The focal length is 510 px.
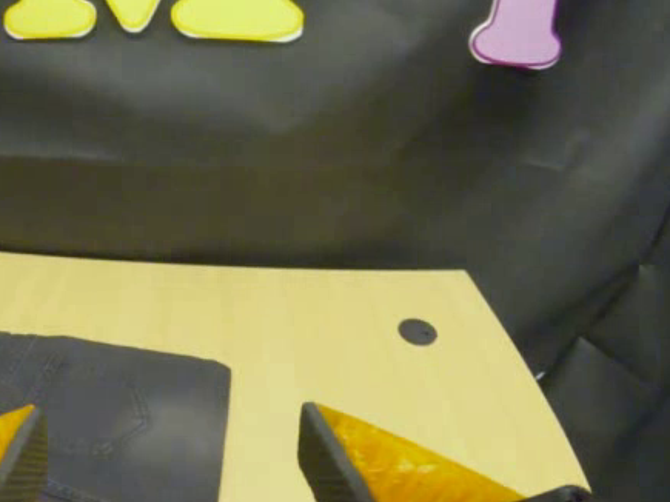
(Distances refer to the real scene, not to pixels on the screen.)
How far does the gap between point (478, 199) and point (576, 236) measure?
0.244m

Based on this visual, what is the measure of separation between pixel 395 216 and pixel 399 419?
30.9 centimetres

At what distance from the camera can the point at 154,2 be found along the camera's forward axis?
44.3cm

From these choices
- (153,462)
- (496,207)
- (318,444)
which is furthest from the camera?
(496,207)

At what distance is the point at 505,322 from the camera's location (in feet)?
2.864

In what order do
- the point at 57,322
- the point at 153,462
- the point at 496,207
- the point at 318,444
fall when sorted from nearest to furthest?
the point at 318,444 → the point at 153,462 → the point at 57,322 → the point at 496,207

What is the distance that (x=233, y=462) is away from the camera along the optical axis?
421 mm

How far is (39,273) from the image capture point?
0.570 m

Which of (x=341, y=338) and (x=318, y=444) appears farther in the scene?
(x=341, y=338)

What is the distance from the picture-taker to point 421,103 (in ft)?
1.913

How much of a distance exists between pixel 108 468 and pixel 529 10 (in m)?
0.752

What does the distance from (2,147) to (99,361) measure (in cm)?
31.9

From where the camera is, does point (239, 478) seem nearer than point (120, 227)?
Yes

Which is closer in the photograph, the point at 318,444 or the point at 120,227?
the point at 318,444

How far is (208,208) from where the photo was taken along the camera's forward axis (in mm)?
605

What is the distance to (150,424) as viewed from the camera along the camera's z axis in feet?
1.346

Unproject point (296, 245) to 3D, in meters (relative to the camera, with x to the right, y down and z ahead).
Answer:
(-0.052, -0.008, 0.671)

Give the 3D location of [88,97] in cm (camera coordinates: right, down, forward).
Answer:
(-27.1, -19.9, 48.0)

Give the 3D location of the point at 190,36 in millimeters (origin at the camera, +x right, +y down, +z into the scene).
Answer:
(-144, -266, 470)

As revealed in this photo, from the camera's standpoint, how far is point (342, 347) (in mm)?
584

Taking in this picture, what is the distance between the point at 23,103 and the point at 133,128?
0.458 ft

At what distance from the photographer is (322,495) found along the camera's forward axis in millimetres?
123

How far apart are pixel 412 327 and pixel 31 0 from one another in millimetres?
647
